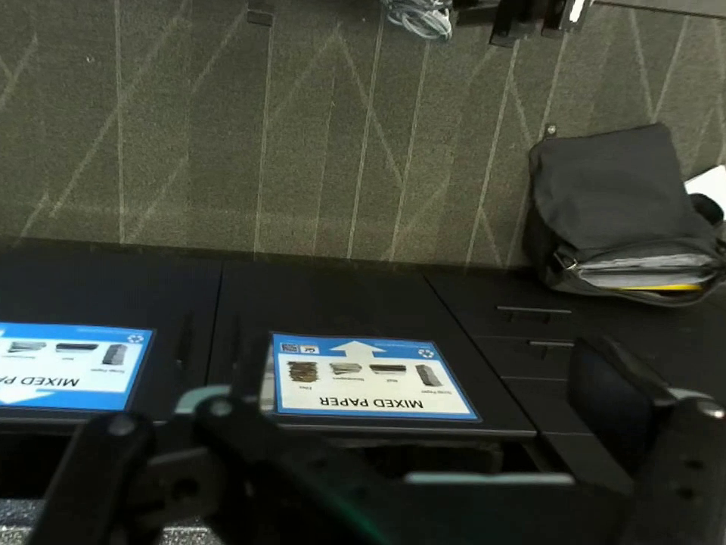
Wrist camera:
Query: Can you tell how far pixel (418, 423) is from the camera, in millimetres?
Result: I'd say 751 mm.
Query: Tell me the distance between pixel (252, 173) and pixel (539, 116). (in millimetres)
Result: I get 679 mm.
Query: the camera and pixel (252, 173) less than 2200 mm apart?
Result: Yes
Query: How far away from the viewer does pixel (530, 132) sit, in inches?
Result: Looks like 52.8 in.
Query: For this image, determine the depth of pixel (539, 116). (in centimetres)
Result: Close to 133.0 cm.
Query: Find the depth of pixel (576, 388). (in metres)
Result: Estimated at 0.163 m.
